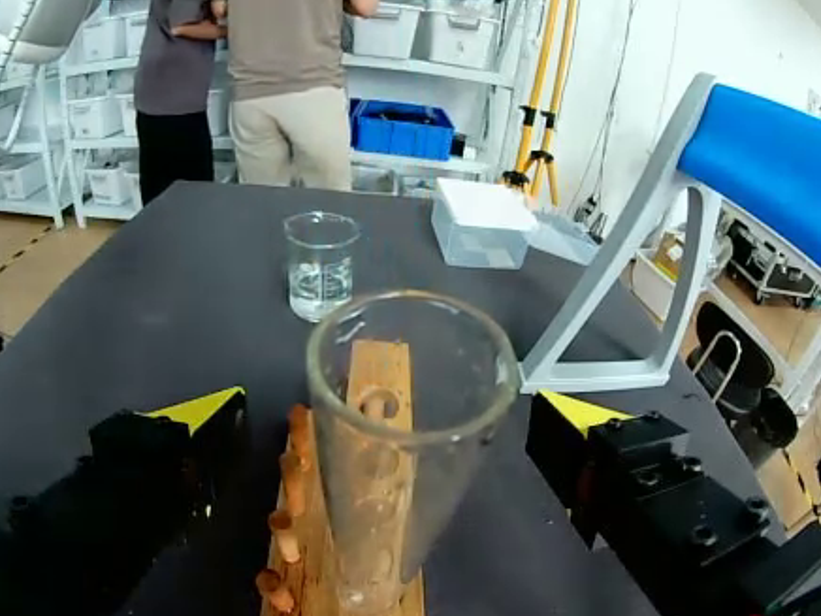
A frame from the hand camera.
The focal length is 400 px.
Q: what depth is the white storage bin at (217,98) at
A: 161.8 centimetres.
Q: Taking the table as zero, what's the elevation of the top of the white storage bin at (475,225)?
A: 6.4 centimetres.
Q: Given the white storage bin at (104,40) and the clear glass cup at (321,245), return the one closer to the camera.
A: The clear glass cup.
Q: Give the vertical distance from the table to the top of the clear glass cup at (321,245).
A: 8.0 centimetres.
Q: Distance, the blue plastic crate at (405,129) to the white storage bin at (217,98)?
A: 89.0 centimetres.
